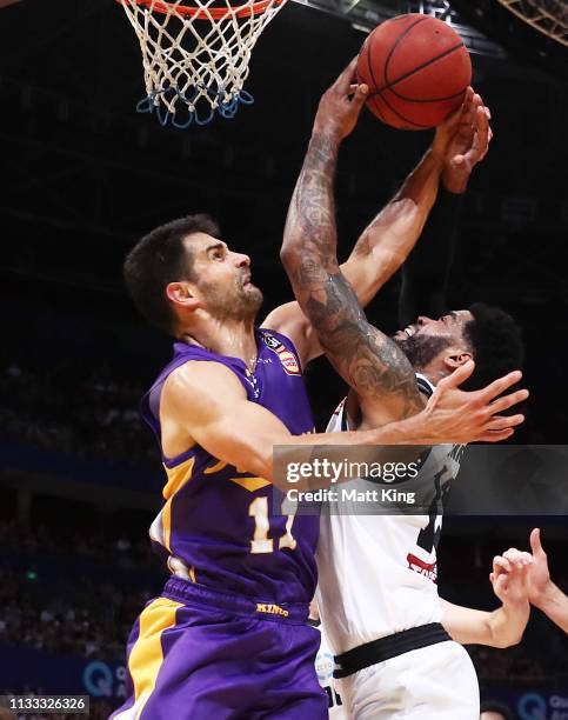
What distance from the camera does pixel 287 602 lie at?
3.31 m

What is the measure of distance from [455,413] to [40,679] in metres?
12.5

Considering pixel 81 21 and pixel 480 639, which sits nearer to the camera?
pixel 480 639

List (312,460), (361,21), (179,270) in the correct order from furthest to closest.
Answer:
(361,21)
(179,270)
(312,460)

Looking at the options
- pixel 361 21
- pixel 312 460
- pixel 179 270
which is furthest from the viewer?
pixel 361 21

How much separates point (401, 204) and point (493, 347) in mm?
583

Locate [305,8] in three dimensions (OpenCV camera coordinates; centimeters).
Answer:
(25, -421, 1420)

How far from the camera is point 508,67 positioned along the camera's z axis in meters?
16.1

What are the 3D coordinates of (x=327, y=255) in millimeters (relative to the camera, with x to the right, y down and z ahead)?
(129, -308, 3504)

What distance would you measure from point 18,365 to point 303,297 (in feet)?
52.7

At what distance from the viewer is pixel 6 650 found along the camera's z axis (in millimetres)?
14242

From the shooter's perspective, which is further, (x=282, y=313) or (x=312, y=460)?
(x=282, y=313)

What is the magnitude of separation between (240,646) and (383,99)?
1.82 m

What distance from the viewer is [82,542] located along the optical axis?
18094mm

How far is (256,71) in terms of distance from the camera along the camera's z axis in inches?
659

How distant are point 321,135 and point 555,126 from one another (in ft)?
48.0

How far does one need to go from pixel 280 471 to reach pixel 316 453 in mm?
112

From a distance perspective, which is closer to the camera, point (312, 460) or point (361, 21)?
point (312, 460)

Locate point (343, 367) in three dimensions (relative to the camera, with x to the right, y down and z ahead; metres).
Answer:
(0.17, 0.02, 3.41)

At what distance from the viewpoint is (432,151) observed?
4012 millimetres

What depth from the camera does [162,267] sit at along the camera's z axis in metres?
3.60

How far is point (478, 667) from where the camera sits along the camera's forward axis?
666 inches

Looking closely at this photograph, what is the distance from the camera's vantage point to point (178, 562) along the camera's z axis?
3.32m
